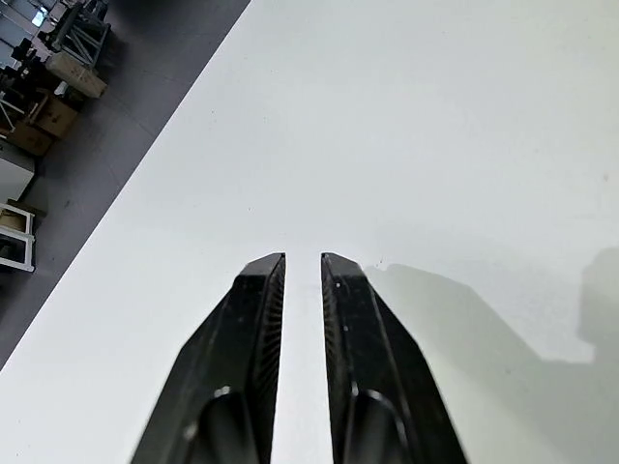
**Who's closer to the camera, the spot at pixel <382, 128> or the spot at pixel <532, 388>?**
spot at pixel <532, 388>

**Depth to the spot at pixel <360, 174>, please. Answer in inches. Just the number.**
5.6

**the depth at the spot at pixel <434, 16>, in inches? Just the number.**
6.0

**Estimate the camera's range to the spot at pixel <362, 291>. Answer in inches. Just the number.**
2.8

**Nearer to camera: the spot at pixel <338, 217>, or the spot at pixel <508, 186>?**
spot at pixel <508, 186>

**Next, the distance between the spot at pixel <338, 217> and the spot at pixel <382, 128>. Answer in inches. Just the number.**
2.0

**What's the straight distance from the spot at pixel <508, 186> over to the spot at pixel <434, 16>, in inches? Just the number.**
4.3

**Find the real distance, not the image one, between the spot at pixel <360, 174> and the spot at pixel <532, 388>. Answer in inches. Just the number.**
4.1

